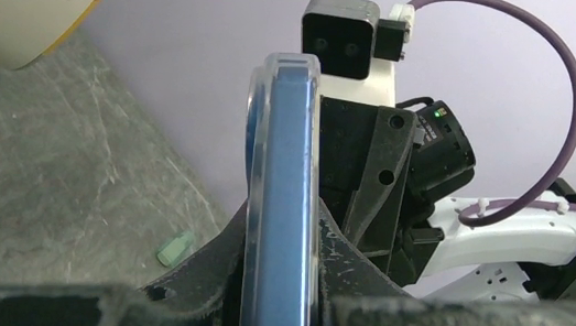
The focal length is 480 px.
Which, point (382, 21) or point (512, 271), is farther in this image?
point (512, 271)

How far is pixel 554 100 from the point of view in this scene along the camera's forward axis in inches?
29.85

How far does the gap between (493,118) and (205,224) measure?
1.643ft

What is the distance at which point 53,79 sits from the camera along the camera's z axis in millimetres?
640

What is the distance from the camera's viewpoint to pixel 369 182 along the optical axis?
0.773 feet

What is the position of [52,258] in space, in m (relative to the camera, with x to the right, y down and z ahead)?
(-0.225, 0.091, 0.466)

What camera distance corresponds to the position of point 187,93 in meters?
0.835

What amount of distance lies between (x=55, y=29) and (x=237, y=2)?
1.237 feet

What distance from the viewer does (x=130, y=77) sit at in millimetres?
846

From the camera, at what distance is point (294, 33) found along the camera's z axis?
30.72 inches

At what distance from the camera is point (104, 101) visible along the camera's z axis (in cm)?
71.3

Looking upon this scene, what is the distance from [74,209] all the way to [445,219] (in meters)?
0.389

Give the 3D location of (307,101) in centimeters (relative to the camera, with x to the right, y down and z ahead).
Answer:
(0.4, -1.1, 8.2)

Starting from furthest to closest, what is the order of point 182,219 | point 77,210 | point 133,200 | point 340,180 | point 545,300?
point 182,219 > point 133,200 > point 77,210 > point 545,300 > point 340,180

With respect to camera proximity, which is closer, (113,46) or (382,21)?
(382,21)

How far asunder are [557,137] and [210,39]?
60.8 cm

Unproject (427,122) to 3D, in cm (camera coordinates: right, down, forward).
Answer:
(10.1, -2.9, 33.8)

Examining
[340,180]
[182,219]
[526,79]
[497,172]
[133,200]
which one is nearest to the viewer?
[340,180]

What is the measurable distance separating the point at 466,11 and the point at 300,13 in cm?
26.6

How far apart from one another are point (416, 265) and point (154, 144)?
1.638ft

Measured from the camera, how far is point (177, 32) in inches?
31.93

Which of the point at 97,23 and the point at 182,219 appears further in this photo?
the point at 97,23

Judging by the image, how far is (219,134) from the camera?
2.776ft
